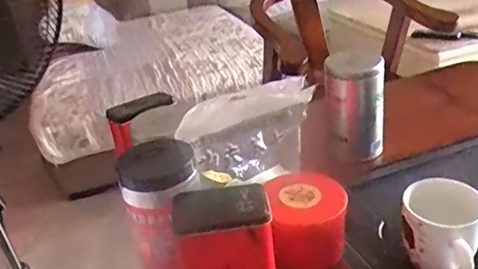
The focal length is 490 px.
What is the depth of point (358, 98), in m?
0.725
